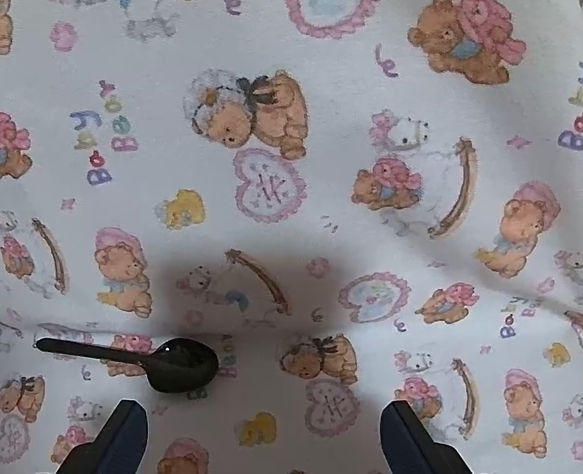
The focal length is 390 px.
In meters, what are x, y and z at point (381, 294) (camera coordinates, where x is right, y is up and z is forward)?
(0.040, -0.025, 0.171)

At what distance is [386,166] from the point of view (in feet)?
0.422

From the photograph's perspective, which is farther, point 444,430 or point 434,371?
point 434,371

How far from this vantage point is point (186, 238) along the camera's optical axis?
0.495 feet

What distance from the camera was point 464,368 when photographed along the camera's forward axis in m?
0.177

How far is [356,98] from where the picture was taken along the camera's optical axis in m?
0.116

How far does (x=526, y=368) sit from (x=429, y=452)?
0.133m

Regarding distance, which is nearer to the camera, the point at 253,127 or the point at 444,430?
the point at 253,127

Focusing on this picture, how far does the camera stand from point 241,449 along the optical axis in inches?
5.94

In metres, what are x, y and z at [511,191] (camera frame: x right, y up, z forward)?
(0.080, 0.019, 0.128)

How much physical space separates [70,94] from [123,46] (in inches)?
1.05

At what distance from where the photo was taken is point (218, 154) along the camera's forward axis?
0.426ft

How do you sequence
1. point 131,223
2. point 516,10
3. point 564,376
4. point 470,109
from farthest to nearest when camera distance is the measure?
point 564,376 → point 131,223 → point 470,109 → point 516,10

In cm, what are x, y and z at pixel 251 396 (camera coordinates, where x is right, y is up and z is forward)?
(-1.8, -7.3, 17.0)

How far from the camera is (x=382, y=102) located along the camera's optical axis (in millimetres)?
116

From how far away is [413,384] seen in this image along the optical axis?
6.78 inches

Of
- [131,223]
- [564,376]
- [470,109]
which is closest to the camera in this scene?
[470,109]

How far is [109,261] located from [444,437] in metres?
0.168

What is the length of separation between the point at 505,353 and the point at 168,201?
0.181 m

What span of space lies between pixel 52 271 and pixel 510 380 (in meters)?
0.232

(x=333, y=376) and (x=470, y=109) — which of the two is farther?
(x=333, y=376)

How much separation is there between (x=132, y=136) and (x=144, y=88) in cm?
1.9

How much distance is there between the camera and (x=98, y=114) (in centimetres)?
12.0
